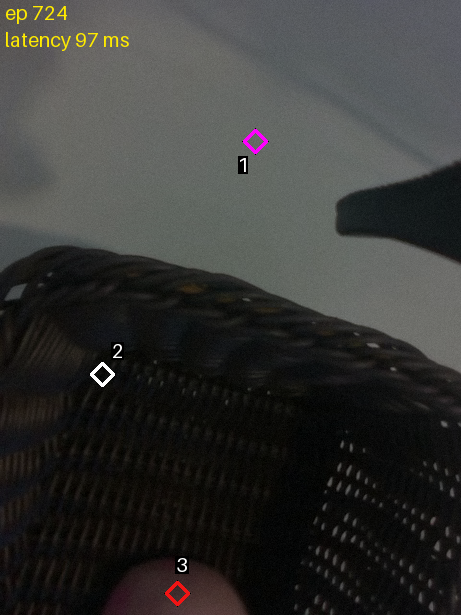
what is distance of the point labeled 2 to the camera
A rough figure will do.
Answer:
The depth is 239 mm.
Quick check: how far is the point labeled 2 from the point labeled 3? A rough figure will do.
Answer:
I'd say 103 mm.
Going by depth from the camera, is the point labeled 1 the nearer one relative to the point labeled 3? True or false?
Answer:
false
